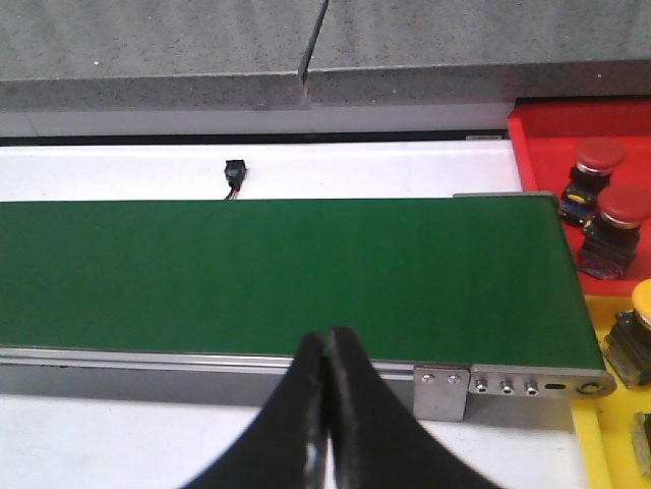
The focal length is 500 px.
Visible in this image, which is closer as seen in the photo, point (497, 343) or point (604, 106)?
point (497, 343)

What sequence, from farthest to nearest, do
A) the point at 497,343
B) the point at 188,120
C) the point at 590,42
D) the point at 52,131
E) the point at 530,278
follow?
1. the point at 52,131
2. the point at 188,120
3. the point at 590,42
4. the point at 530,278
5. the point at 497,343

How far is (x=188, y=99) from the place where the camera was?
56.0 centimetres

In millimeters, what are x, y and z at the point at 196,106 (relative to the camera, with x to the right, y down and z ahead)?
(-150, -144, 566)

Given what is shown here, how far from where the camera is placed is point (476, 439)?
334 mm

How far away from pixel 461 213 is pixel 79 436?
32.9cm

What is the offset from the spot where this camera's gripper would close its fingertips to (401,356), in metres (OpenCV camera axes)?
(0.044, 0.043, 0.189)

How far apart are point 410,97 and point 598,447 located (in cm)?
35.7

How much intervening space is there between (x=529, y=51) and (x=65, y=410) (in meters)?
0.517

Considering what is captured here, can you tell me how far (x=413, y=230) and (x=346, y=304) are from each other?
0.270ft

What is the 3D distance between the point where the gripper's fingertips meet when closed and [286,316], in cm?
22.4

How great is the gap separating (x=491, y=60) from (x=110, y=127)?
0.450 metres

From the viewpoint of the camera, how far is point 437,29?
54.7cm

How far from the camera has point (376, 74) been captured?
0.507 metres

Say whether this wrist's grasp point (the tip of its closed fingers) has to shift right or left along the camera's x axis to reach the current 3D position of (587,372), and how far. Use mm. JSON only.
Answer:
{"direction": "right", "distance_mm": 145}

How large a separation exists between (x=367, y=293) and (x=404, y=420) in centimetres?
26.7

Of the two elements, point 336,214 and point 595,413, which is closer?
point 595,413

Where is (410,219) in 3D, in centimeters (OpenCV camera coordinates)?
(6.3, -1.1, 38.7)

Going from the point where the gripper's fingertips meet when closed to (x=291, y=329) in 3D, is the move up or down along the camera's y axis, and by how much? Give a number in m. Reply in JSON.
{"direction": "down", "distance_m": 0.032}

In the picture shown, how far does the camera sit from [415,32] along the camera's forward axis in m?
0.546

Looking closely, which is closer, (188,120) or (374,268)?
(374,268)

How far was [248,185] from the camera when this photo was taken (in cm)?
54.7

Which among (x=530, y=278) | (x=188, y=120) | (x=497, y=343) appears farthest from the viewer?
(x=188, y=120)

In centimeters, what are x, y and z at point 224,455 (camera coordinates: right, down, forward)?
(-1.4, 3.1, 6.9)

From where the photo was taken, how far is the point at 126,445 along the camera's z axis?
360mm

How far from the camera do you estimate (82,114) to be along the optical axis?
0.608m

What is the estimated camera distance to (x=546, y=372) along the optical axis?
0.943 feet
